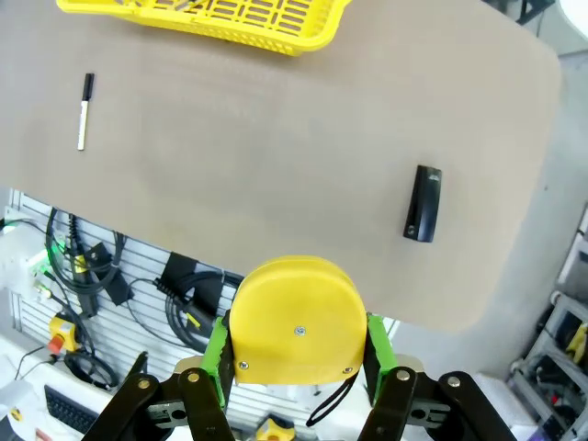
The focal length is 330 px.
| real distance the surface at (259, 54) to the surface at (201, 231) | 0.293 m |
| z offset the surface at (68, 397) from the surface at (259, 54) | 0.281 m |
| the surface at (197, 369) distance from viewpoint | 0.101 m |
